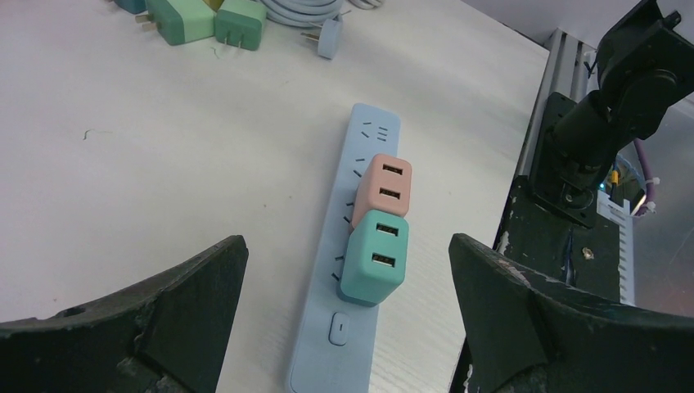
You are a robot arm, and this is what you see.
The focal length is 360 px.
Query: x, y, z in mm of the light-blue power strip relative to the camera (x right, y down, z forward)?
Result: [-11, 91, 188]
